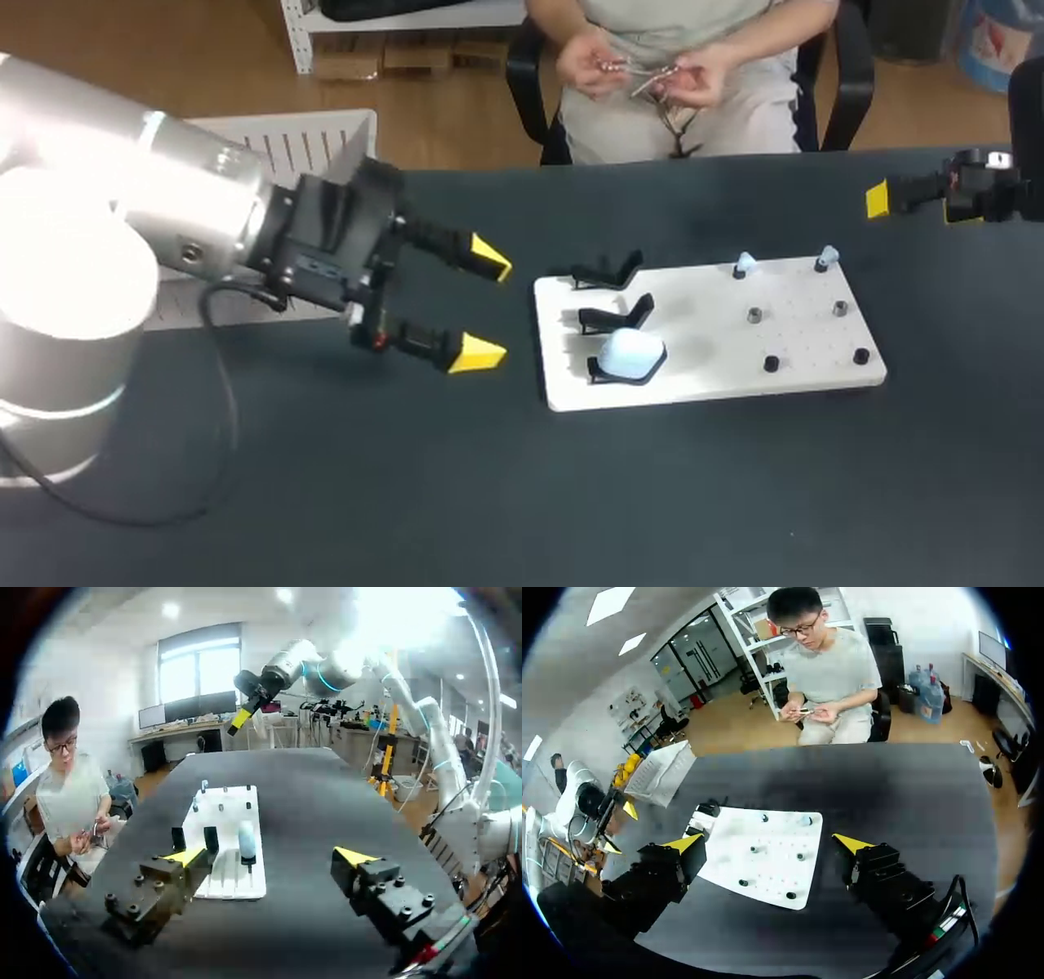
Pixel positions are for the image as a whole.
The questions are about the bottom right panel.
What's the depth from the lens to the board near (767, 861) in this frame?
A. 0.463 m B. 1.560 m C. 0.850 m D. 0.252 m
D
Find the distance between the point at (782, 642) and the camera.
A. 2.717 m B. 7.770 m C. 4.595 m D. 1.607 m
D
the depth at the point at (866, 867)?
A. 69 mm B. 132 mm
A
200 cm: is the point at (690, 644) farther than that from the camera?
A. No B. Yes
B
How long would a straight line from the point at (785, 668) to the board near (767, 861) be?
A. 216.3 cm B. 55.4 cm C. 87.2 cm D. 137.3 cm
C
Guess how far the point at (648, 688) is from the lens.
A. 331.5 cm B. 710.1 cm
A
